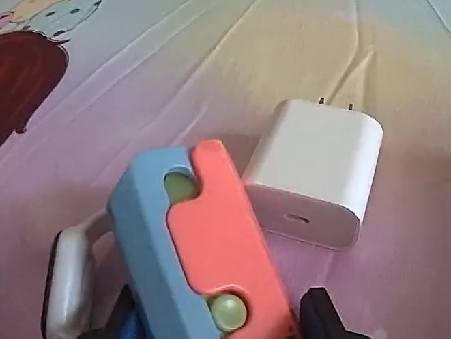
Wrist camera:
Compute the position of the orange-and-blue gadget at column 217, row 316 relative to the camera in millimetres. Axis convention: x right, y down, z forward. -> 0, 32, 101
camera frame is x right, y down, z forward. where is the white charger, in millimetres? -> 28, -4, 130
